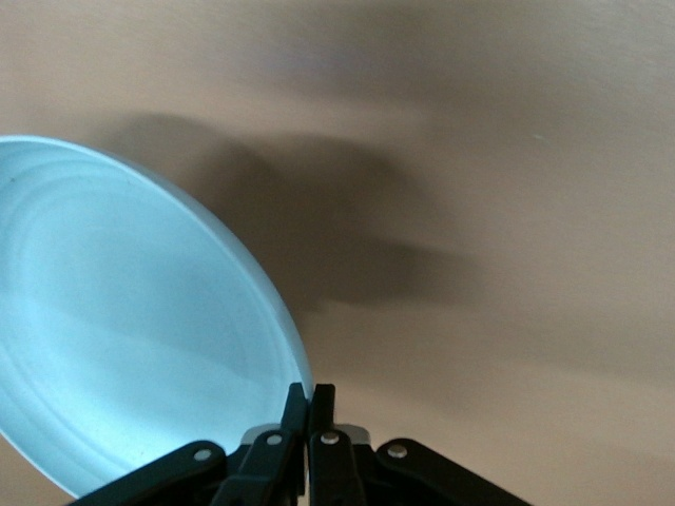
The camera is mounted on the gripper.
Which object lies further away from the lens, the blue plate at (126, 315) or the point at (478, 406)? The point at (478, 406)
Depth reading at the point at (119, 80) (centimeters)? 20.7 cm
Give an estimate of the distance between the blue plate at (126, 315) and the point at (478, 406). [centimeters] 19.6 cm
